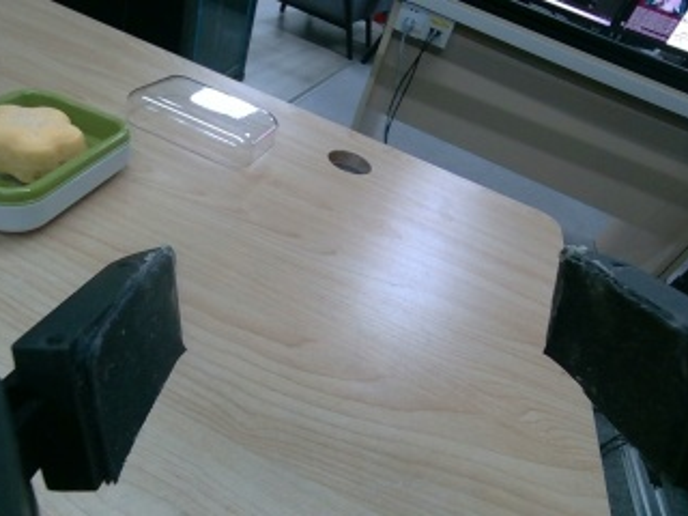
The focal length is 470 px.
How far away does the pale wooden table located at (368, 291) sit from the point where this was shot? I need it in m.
It's roughly 0.345 m from the lens.
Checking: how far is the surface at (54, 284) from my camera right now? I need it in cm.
Depth: 27.0 cm.
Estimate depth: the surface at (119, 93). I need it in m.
Estimated at 0.470 m.
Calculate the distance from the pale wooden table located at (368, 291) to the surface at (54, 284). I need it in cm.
roughly 20.2 cm
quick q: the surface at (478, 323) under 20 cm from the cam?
No
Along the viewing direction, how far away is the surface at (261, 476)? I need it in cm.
The surface at (261, 476) sits about 21.9 cm away.
